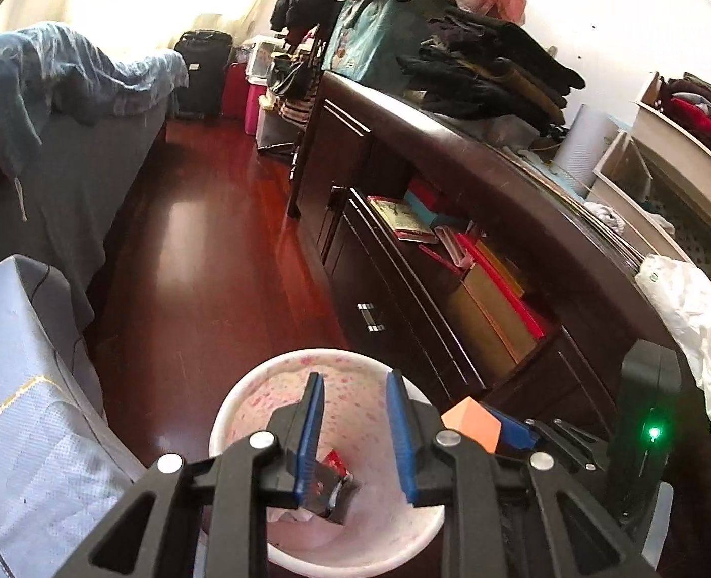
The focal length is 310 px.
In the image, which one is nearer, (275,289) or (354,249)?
(354,249)

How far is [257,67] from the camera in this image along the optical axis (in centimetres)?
159.9

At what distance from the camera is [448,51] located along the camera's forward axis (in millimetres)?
444

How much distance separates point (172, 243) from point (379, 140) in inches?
30.31

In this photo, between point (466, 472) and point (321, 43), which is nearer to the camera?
point (466, 472)

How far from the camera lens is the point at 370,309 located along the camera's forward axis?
721mm

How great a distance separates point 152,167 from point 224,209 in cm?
59.2

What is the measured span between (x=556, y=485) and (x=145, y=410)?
0.752 m

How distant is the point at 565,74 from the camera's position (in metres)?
0.389

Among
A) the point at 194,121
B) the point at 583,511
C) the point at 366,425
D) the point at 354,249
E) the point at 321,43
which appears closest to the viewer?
the point at 583,511

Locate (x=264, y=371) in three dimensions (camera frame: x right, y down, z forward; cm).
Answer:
(-8.3, 7.5, 26.7)

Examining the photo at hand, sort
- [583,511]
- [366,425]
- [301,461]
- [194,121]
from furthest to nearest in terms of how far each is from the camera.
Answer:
1. [194,121]
2. [366,425]
3. [301,461]
4. [583,511]

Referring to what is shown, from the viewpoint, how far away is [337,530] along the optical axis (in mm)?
360

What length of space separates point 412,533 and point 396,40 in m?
0.928

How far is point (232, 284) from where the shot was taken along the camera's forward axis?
0.921 meters

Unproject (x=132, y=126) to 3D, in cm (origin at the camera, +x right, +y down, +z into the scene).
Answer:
(-72.7, -54.1, 71.2)

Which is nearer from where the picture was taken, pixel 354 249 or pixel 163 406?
pixel 163 406

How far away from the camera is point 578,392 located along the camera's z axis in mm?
286

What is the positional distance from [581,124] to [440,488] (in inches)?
26.43

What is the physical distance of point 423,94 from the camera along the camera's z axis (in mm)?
590

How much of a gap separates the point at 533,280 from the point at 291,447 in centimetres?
37.6

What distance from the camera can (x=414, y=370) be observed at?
579 mm

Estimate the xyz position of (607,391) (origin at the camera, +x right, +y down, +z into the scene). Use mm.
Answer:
(287, 112, 251)
